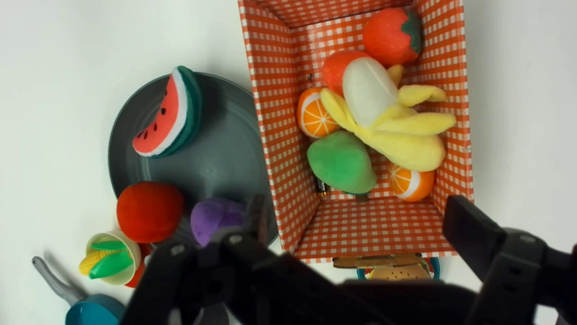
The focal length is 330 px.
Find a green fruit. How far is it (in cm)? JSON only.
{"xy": [341, 163], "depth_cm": 33.3}
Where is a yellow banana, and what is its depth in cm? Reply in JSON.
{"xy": [400, 129], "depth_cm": 28.3}
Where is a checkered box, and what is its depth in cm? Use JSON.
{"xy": [286, 149], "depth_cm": 35.0}
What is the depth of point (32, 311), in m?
0.61
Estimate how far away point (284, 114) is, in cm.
35.0
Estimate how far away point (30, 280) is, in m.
0.59
